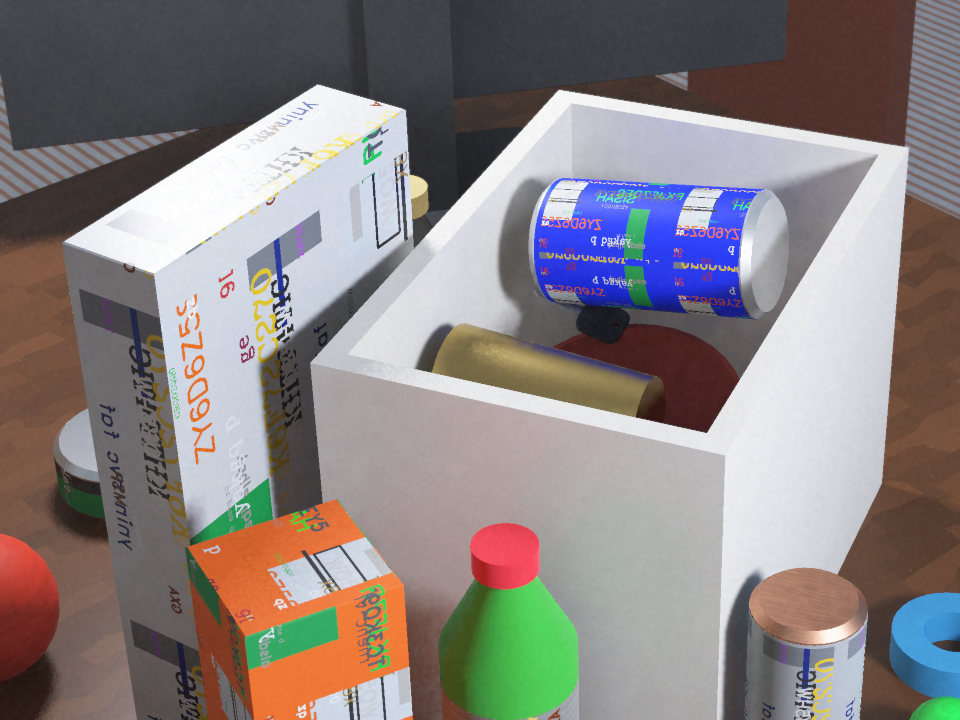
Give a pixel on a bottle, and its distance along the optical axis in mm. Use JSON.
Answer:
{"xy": [508, 638], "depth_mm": 962}

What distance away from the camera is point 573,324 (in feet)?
4.290

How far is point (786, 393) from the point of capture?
102.6 centimetres

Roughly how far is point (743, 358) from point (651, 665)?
292mm

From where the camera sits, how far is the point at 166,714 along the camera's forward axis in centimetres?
112.2

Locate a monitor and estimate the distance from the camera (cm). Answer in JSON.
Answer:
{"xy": [353, 50], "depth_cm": 151.3}

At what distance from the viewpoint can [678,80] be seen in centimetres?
383.0

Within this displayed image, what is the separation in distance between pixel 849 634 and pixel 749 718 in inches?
2.91

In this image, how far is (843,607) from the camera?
0.991 m

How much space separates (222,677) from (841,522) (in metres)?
0.403

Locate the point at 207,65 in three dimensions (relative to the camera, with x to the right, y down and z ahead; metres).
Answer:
(-0.184, -0.199, 1.499)

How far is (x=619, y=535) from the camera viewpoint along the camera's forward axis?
0.993 metres

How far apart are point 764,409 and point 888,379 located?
0.275 meters

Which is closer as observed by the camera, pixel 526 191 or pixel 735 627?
pixel 735 627

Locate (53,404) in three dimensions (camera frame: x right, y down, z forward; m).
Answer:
(-0.268, 0.028, 1.391)

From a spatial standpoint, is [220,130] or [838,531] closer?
[838,531]

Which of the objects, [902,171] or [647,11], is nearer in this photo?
[902,171]

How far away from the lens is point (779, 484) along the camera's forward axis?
3.444 ft

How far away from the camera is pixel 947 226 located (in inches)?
60.62
